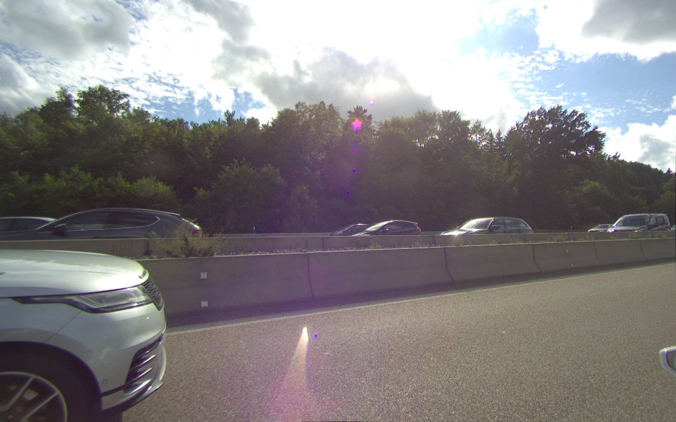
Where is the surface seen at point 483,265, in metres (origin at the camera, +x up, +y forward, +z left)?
(-1.26, 8.71, -3.60)

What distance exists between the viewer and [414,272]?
755cm

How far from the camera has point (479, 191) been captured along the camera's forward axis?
7064 cm

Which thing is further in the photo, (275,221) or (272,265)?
(275,221)

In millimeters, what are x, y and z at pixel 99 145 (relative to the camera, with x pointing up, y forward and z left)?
(6589, 34877, 24237)

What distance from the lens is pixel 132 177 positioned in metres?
36.5

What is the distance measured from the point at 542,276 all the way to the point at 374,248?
4.75 meters

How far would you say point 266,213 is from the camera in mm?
35615

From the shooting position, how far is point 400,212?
4333cm

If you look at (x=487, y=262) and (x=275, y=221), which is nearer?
(x=487, y=262)

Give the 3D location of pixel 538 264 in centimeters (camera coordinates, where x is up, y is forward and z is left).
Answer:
(-138, 980, -559)

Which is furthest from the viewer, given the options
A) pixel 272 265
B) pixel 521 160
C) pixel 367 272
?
pixel 521 160

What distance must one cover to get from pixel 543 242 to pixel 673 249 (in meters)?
9.82

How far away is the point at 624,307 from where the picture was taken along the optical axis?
583 cm

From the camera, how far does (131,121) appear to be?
38.4 m

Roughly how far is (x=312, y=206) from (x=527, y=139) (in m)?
51.2

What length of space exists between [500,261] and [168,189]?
97.0ft

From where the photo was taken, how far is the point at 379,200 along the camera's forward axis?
54034mm

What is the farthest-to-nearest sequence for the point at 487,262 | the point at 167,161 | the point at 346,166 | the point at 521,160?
the point at 521,160 > the point at 346,166 > the point at 167,161 > the point at 487,262

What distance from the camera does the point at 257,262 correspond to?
19.3 ft

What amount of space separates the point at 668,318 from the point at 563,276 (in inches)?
144

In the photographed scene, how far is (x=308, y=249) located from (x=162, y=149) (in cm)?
3689

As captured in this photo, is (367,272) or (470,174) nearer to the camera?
(367,272)
